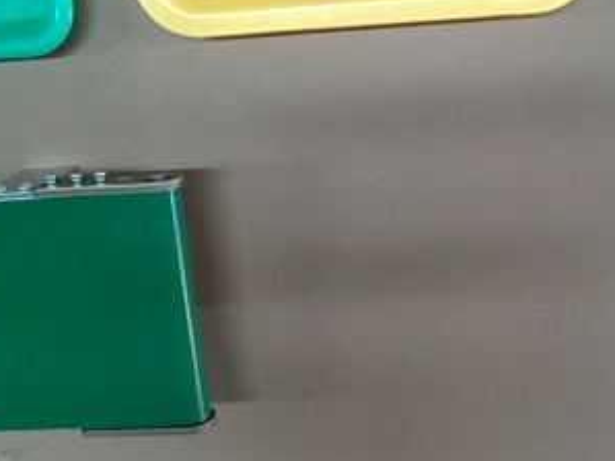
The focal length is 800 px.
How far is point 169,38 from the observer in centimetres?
49.6

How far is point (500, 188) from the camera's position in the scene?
0.500m

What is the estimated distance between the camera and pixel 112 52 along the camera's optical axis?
0.503 metres

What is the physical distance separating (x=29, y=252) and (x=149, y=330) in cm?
8.2

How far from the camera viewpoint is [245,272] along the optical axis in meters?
0.538

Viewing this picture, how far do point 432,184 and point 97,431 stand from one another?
262 mm

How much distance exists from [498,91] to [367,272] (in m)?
0.145

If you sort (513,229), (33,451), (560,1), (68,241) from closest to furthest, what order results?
1. (560,1)
2. (68,241)
3. (513,229)
4. (33,451)

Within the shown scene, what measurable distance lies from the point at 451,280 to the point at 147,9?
25.3 cm

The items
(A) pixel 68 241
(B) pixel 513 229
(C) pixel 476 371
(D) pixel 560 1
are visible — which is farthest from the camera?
(C) pixel 476 371

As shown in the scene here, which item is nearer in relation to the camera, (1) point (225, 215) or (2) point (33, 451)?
(1) point (225, 215)

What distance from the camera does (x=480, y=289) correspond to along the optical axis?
0.522m

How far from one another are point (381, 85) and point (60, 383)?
26.9cm

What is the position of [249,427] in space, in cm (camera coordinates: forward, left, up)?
(57.6, 4.0, -14.1)

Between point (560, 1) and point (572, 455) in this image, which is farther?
point (572, 455)

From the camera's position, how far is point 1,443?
1.981 ft

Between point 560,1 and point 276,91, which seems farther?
point 276,91

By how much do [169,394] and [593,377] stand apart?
283 mm

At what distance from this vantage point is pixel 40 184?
1.561 feet

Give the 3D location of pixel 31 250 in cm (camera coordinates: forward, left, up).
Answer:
(47.6, 15.9, -1.1)

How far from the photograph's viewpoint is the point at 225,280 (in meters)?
0.541

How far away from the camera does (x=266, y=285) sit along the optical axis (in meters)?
0.539

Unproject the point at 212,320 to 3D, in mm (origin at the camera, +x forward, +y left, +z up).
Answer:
(552, 64, -61)
